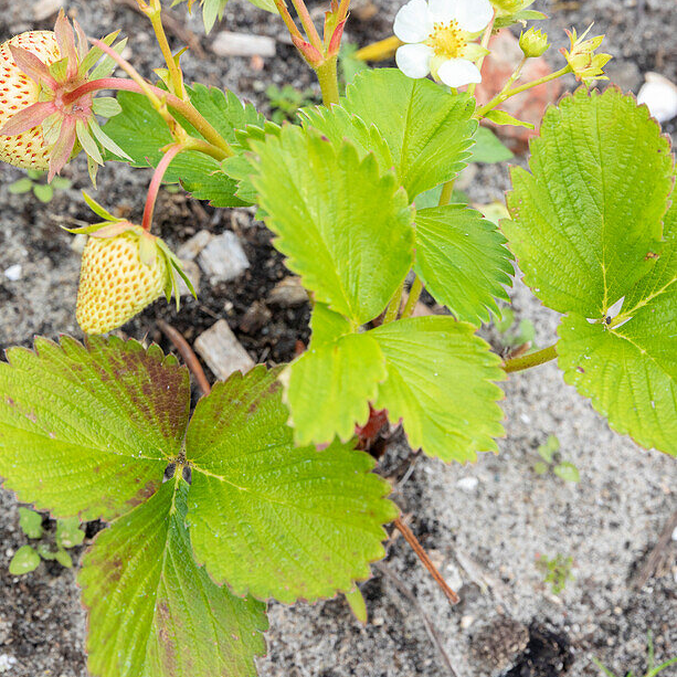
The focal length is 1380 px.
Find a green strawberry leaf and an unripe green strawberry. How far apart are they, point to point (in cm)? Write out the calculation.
Green strawberry leaf: at (166, 628), depth ≈ 27.4 cm
Unripe green strawberry: at (4, 101), depth ≈ 26.8 cm
Gap across the image ≈ 10.9 cm
Depth gap = 27.4 - 26.8 = 0.6 cm
Total distance = √(gap across the image² + depth gap²) = √(10.9² + 0.6²) = 10.9 cm
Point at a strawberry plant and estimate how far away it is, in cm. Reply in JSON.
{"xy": [361, 278], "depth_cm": 26.4}
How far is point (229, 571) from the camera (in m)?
0.265
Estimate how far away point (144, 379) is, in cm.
28.3
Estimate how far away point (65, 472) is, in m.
0.275
